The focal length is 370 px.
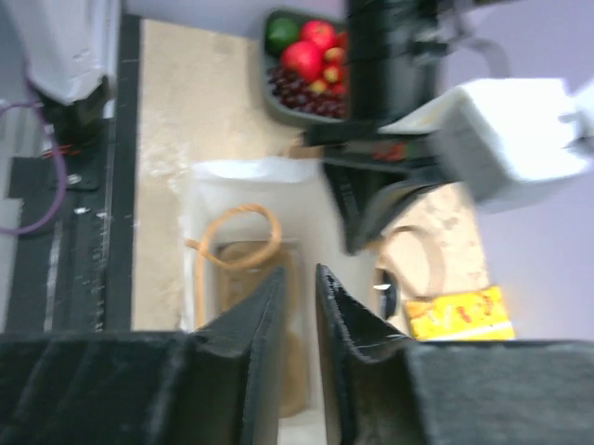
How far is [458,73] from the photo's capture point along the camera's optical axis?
88.2 cm

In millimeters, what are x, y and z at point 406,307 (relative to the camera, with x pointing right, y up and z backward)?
(189, -147, -678)

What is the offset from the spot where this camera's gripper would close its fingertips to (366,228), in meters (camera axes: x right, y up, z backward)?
(0.044, 0.018, -0.104)

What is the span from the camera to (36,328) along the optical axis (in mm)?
478

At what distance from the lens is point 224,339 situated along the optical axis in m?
0.075

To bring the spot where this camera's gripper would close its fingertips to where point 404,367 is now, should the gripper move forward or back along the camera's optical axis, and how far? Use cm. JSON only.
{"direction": "back", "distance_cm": 11.0}

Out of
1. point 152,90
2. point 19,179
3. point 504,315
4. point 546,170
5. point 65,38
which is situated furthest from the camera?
point 504,315

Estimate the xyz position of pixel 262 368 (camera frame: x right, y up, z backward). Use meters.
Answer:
(-0.009, -0.031, -0.081)

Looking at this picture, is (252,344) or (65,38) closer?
(252,344)

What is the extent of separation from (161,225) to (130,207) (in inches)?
2.16

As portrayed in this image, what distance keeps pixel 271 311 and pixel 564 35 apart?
0.818 meters

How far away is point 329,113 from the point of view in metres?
0.723

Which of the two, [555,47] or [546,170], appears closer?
[546,170]

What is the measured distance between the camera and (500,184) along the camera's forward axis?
138mm

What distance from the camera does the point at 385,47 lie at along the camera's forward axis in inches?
7.59

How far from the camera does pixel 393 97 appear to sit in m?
0.198

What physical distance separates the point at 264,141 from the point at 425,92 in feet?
1.709

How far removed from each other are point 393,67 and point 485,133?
0.258 ft

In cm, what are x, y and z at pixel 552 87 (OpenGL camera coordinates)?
(10.1, 5.7, -14.6)

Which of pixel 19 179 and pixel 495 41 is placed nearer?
pixel 19 179

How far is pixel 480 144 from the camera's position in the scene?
14.2 cm

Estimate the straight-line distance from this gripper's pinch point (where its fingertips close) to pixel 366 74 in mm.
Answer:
123

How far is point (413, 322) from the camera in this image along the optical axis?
666 mm

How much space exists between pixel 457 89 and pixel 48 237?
567 mm

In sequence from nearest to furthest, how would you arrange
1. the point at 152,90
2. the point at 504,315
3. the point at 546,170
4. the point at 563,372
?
the point at 563,372, the point at 546,170, the point at 152,90, the point at 504,315

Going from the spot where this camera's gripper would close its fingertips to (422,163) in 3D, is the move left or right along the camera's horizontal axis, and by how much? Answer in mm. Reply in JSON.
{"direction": "right", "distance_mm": 61}

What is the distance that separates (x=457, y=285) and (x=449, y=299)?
65 millimetres
